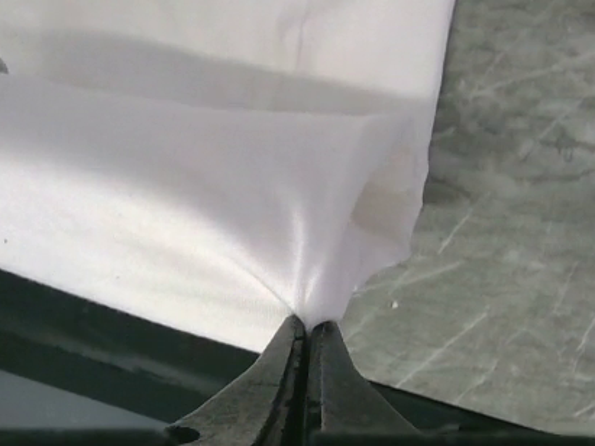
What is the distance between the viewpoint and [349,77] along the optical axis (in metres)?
0.283

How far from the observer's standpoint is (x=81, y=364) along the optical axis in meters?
0.469

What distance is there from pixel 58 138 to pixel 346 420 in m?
0.135

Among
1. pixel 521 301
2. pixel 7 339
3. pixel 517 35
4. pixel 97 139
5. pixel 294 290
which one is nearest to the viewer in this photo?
pixel 294 290

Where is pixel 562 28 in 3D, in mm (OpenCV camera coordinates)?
(115, -84, 244)

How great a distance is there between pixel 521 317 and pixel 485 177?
0.315 ft

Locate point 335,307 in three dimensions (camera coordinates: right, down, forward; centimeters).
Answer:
(1.0, 2.2, 14.3)

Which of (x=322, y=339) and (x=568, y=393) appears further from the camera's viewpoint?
(x=568, y=393)

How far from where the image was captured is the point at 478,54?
260 mm

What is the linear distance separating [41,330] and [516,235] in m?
0.368

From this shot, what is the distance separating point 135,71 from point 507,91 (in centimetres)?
19.3

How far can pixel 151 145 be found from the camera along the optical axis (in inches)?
6.77

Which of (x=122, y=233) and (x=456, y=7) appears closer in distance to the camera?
(x=122, y=233)

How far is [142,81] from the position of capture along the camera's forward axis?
0.318m

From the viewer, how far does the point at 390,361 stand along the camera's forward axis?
1.239 feet

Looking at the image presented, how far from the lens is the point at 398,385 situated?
1.271 ft

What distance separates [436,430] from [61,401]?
334 mm

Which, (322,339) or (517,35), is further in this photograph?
(517,35)

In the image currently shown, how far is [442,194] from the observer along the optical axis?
302 mm

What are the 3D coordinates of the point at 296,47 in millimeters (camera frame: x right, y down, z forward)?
(0, -85, 283)

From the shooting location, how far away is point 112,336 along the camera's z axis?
0.438m

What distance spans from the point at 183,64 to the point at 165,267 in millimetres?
180

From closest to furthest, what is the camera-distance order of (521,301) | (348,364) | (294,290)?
(348,364) → (294,290) → (521,301)
